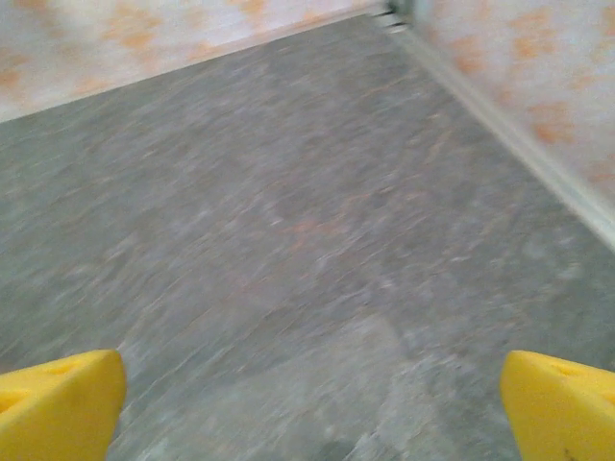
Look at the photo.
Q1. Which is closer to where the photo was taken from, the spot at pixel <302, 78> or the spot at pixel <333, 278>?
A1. Looks like the spot at pixel <333, 278>.

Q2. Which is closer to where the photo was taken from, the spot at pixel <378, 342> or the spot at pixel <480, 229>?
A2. Looks like the spot at pixel <378, 342>.

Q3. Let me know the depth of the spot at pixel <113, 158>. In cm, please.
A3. Approximately 36 centimeters.

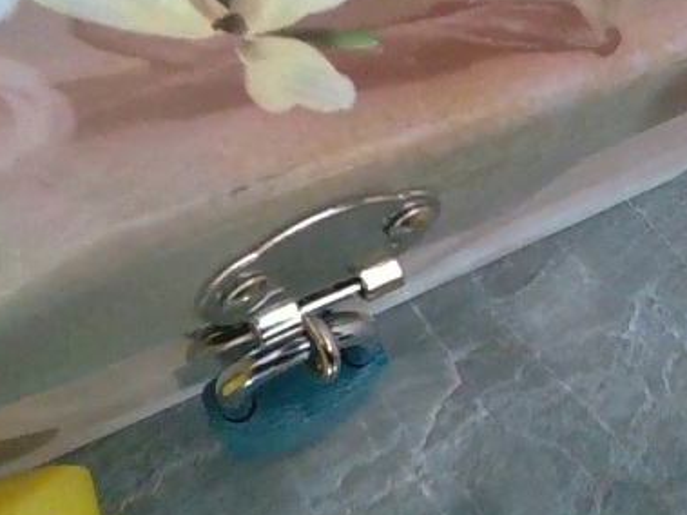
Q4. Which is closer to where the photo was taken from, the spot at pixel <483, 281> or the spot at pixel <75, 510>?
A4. Looks like the spot at pixel <75, 510>.

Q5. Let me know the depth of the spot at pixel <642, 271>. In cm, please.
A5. Approximately 16 centimeters.

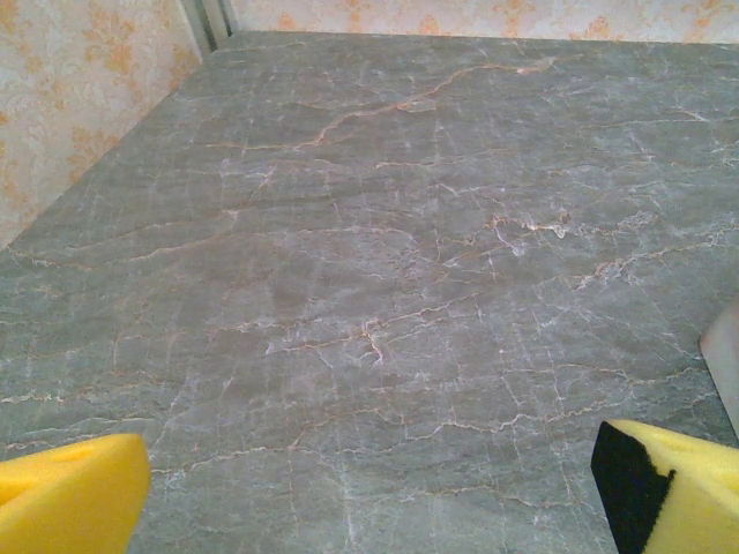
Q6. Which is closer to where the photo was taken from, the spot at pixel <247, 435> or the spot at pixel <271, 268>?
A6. Looks like the spot at pixel <247, 435>.

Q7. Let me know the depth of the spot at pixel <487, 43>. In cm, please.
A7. Approximately 36 centimeters.

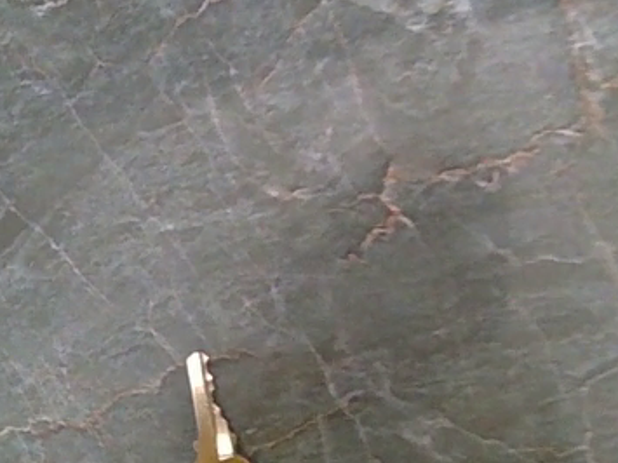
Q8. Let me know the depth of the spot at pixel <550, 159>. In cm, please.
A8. Approximately 10 centimeters.

